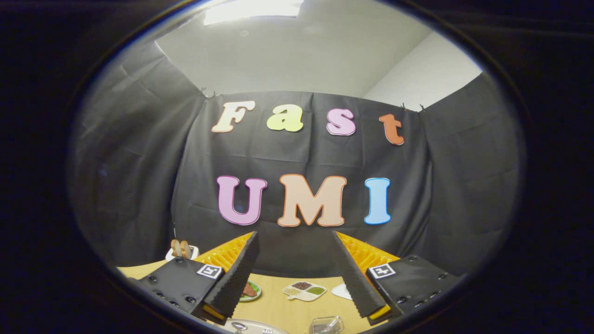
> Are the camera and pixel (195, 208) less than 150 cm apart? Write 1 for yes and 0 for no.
1
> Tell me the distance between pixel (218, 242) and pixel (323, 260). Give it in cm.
59.0
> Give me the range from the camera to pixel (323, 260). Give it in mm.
674
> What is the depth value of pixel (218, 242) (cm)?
69.1
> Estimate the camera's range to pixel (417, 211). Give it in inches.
28.1
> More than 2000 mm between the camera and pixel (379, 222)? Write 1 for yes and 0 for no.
0
